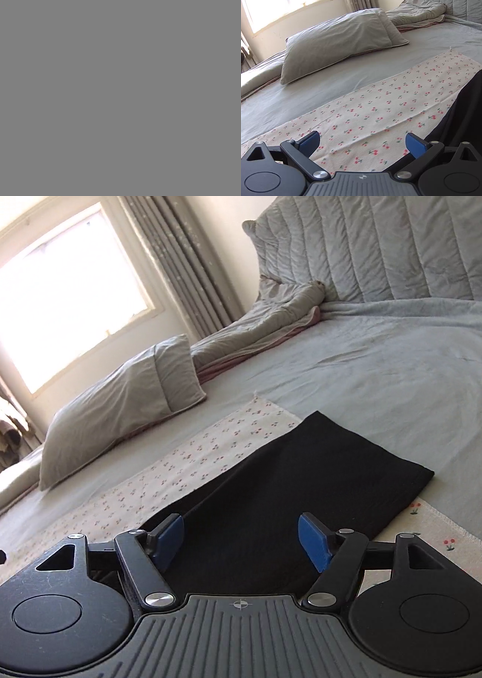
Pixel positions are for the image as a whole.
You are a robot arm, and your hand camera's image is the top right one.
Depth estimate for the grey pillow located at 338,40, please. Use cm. 62.1 centimeters
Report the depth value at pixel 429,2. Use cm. 92.4 centimeters
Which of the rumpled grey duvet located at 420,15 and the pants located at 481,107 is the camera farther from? the rumpled grey duvet
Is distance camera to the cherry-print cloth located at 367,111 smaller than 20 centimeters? nope
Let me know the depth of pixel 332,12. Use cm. 188.3 centimeters
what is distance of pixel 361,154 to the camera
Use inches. 10.5 inches
